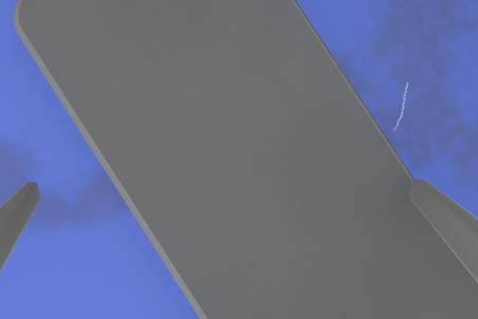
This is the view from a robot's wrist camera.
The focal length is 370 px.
Input: Are the gripper fingertips closer than 3.5 centimetres to the phone at (238, 136)?
Output: Yes
Input: Estimate how far the spot at pixel (157, 50) sits to the left or right of the gripper tips.
Output: Left by 1.9 centimetres
Input: Q: how far are the fingertips from the spot at pixel (235, 140)?
Output: About 1.4 centimetres
Input: From the tips of the fingers, how far forward along the approach axis is the spot at pixel (157, 50)?
Output: About 1.9 centimetres
